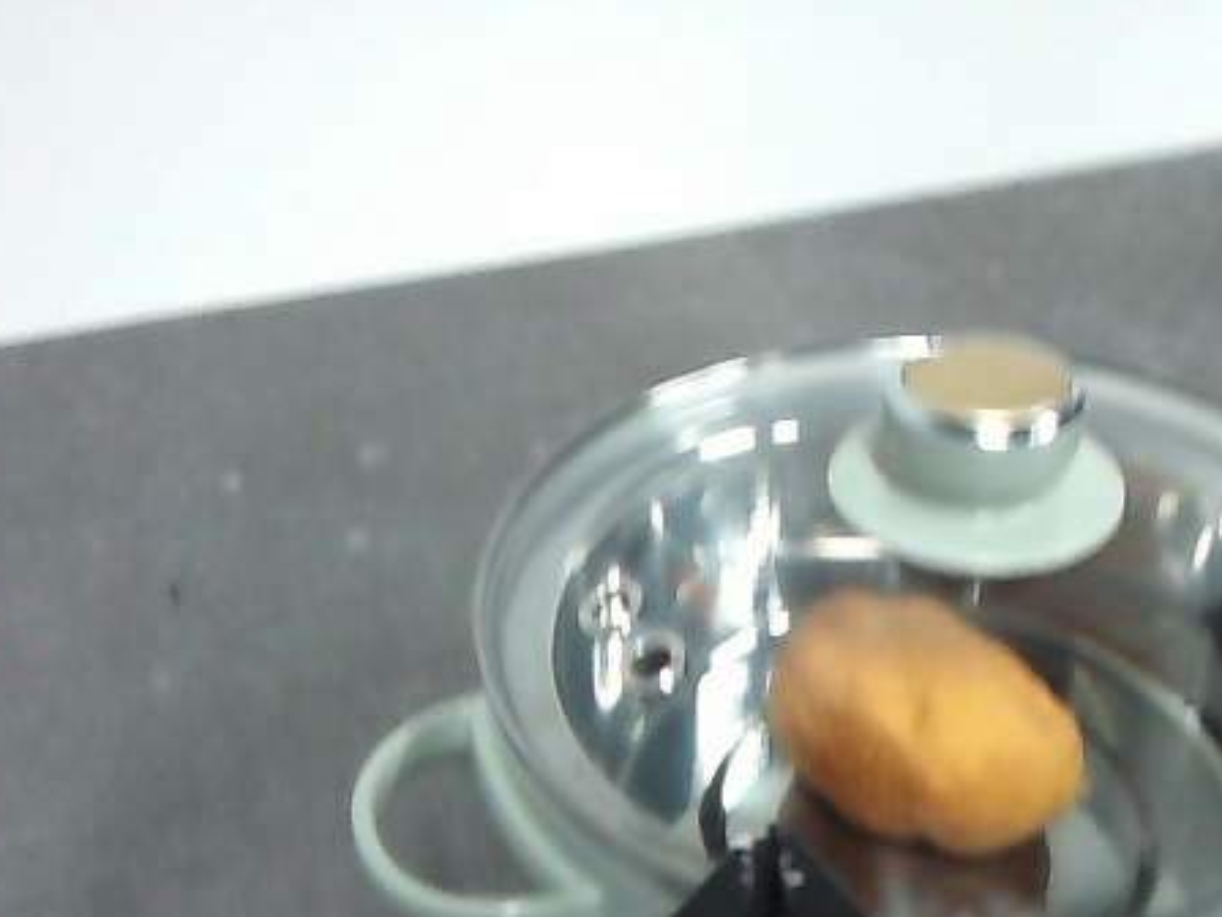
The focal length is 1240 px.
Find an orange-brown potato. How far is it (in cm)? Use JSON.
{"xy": [906, 716], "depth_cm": 33.3}
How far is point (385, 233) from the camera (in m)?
0.748
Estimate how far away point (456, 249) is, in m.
0.770
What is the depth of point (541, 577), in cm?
32.4
